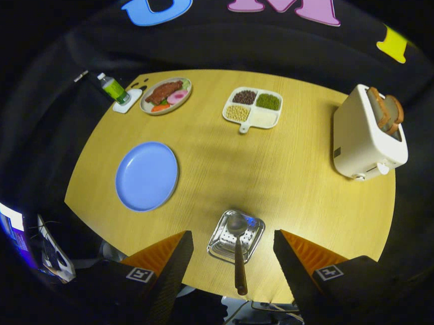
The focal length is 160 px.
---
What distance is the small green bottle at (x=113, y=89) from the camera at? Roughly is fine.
50 cm.
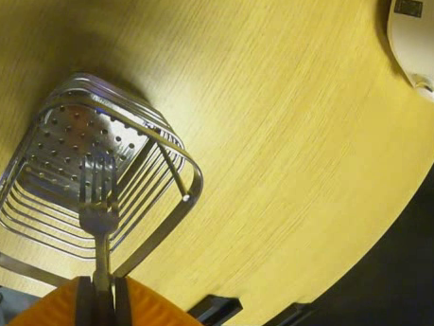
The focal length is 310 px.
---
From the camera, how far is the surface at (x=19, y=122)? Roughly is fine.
18 cm.
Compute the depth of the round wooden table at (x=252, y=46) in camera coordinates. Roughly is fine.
21 cm.
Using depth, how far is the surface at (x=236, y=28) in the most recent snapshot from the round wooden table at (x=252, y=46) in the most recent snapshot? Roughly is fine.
2 cm.
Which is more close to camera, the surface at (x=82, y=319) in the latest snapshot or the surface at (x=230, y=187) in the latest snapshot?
The surface at (x=82, y=319) in the latest snapshot.
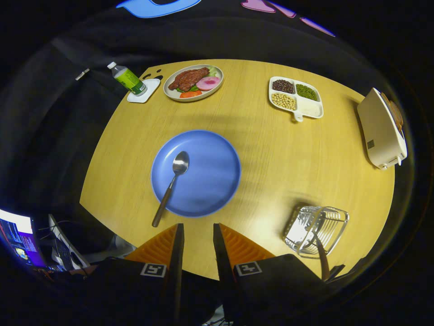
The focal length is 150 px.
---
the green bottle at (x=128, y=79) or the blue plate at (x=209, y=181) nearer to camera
The blue plate.
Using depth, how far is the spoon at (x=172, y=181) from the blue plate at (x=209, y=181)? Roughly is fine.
8 cm.
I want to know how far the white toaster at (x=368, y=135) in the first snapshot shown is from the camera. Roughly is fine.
19 cm.
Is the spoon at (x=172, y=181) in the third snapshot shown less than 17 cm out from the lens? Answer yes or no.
No.
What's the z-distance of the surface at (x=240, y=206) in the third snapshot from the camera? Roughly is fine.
29 cm.
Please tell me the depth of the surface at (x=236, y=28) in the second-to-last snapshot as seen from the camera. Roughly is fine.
20 cm.
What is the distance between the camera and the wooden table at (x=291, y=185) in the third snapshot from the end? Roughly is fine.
34 cm.
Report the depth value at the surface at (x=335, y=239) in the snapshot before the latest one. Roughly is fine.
36 cm.
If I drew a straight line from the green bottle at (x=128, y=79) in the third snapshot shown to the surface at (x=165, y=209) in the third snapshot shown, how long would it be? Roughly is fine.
51 cm.
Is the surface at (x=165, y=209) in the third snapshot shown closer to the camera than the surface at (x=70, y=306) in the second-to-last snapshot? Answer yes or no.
No.
